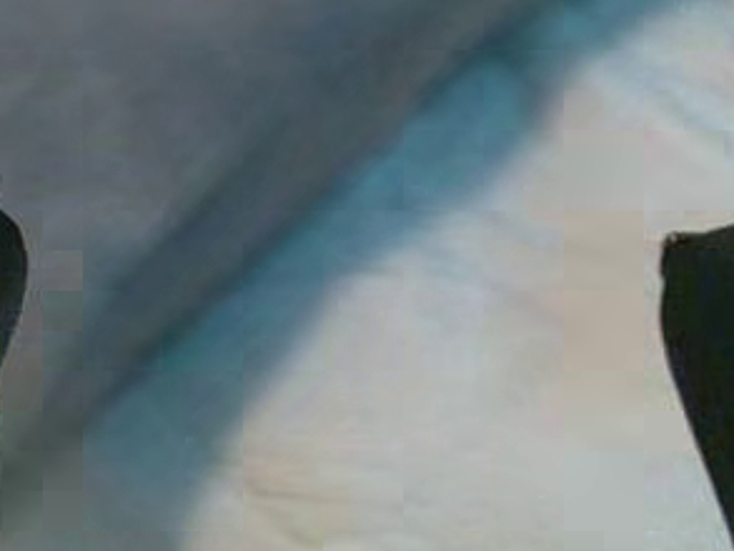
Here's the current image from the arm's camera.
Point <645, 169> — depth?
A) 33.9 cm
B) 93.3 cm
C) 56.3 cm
A)
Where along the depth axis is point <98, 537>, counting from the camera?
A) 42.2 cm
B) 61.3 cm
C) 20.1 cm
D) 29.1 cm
D)
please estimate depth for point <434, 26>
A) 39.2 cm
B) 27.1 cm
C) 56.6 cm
B)
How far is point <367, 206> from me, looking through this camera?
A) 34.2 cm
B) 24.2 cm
A)
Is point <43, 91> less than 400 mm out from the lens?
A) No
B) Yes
B)
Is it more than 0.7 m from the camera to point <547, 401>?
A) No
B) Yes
A)
